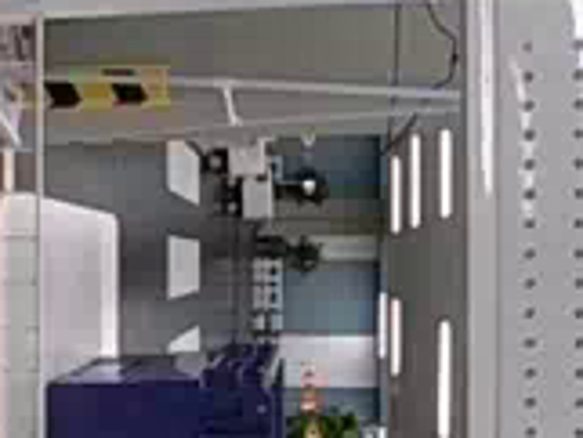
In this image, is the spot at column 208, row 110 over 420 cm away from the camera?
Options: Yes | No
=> No
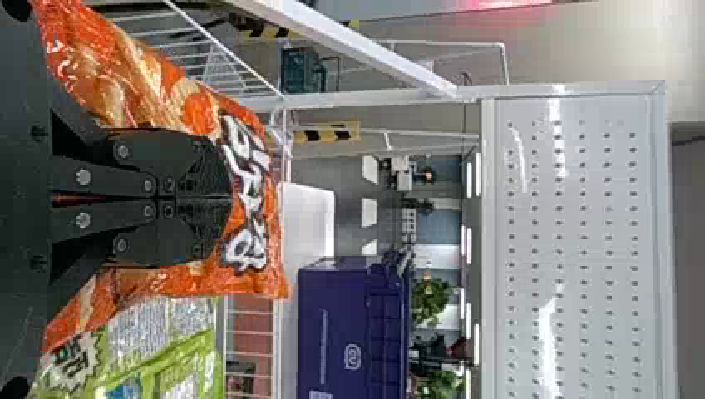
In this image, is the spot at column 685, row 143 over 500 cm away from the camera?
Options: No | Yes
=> No
